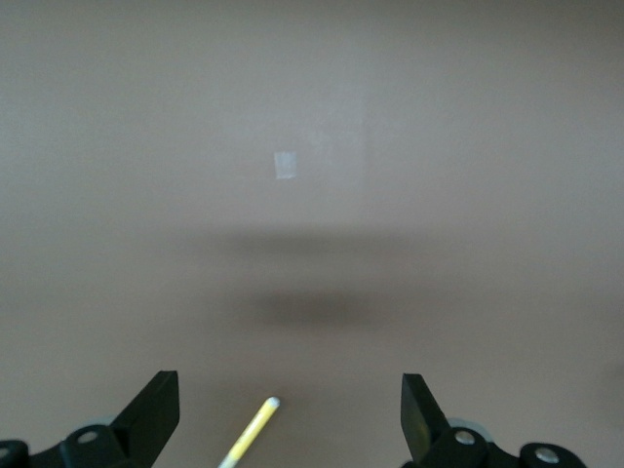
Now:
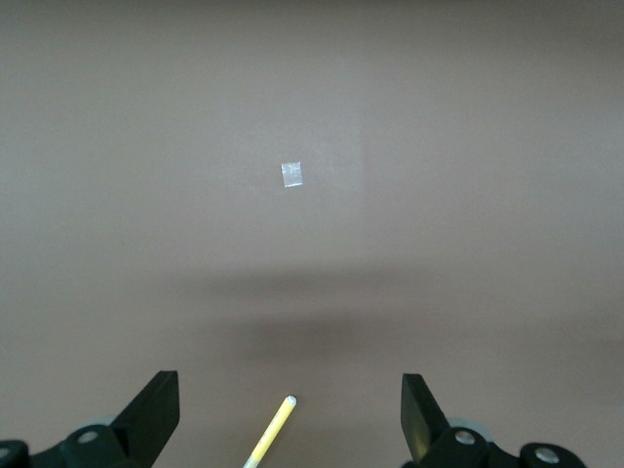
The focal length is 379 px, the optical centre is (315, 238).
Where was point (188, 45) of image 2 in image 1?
[176, 13]
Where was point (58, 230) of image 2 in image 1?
[35, 213]
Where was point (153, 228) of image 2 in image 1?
[135, 216]
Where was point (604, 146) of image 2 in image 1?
out of view
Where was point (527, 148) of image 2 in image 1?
[550, 149]
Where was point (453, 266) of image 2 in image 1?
[456, 274]
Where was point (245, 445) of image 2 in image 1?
[225, 441]
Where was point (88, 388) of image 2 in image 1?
[67, 376]
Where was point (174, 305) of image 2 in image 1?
[155, 298]
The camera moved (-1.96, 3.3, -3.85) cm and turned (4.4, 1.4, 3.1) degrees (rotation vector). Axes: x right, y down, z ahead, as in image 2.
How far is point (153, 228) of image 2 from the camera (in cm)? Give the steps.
In image 1: (135, 216)
Lens distortion: small
With the camera's turn undone = (135, 216) rotated by (-4.4, -1.4, -3.1) degrees = (123, 255)
Disparity in x = 123 - 153 = -30 px
Pixels from centre = 123 - 315 = -192 px
Depth = (focal length * move right - pixels from centre * move ahead) / disparity = (379 * (-1.96) - (-192) * (-3.85)) / (-30) = (-742.84 - 739.2) / (-30) = -1482.04 / (-30) = 49.4 cm
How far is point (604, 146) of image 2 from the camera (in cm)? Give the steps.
In image 1: out of view, so can't triangulate
Estimated depth ≈ 48.7 cm
